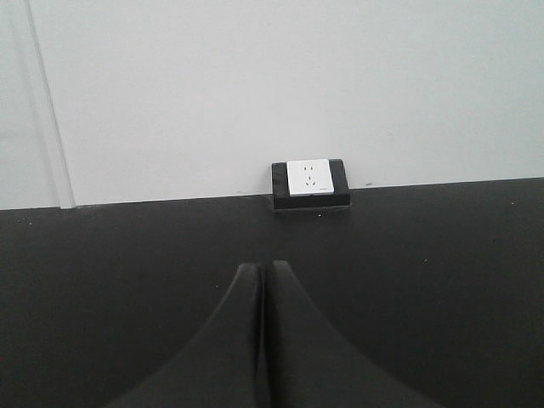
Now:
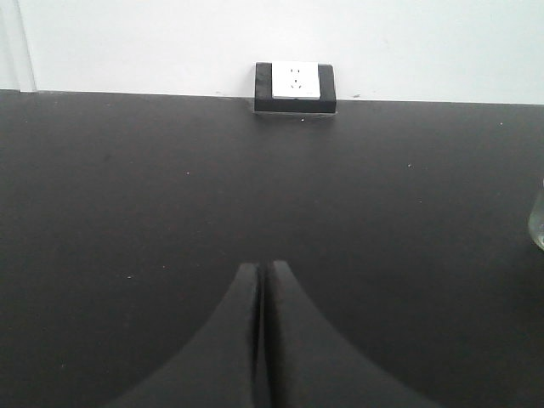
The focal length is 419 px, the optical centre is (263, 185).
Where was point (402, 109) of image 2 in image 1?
[414, 194]
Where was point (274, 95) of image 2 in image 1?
[291, 193]
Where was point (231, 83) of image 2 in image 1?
[250, 182]
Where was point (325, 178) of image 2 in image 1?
[345, 279]
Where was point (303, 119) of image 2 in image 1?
[320, 214]
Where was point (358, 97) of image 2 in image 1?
[370, 185]
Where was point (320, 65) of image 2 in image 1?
[330, 161]
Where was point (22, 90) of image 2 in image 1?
[62, 207]
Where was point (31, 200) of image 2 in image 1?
[78, 327]
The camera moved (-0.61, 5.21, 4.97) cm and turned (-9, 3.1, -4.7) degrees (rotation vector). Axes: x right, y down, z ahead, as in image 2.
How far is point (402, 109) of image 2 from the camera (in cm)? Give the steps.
In image 1: (414, 194)
Lens distortion: small
Corrected for the turn = (414, 194) rotated by (9, -3.1, 4.7) degrees = (391, 140)
Disparity in y = 140 - 109 = 31 px
Pixels from centre = 140 - 185 = -45 px
Depth = (focal length · move down - pixels from centre · move ahead) / disparity = (419 · 5.21 - (-45) · 4.97) / 31 = (2182.99 - (-223.65)) / 31 = 2406.64 / 31 = 77.6 cm
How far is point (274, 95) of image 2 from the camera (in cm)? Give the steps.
In image 1: (291, 193)
Lens distortion: small
Corrected for the turn = (291, 193) rotated by (9, -3.1, 4.7) degrees = (270, 128)
Disparity in y = 128 - 95 = 33 px
Pixels from centre = 128 - 185 = -57 px
Depth = (focal length · move down - pixels from centre · move ahead) / disparity = (419 · 5.21 - (-57) · 4.97) / 33 = (2182.99 - (-283.29)) / 33 = 2466.28 / 33 = 74.7 cm
